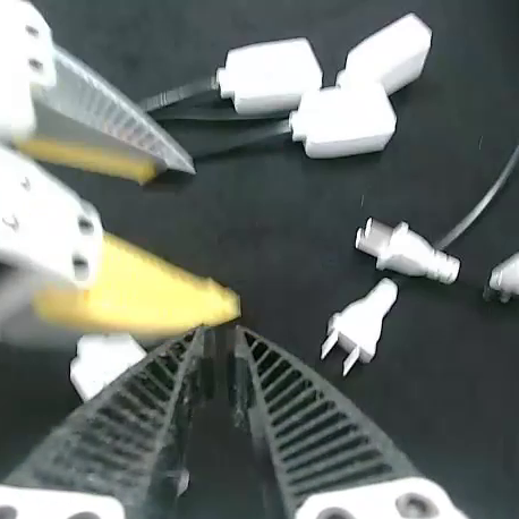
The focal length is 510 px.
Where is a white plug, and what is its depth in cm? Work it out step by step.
Position in the image: (354, 328)
Edge pixels: (335, 315), (380, 333)
Span in the image = √((380 − 335)² + (333 − 315)²) = 48 px
True span ≈ 2.2 cm
Depth = focal length × true span / span in the image = 510 × 2.2 / 48 = 23.4 cm
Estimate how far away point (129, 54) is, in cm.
29.4
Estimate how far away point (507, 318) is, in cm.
26.5
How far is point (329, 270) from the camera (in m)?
0.261
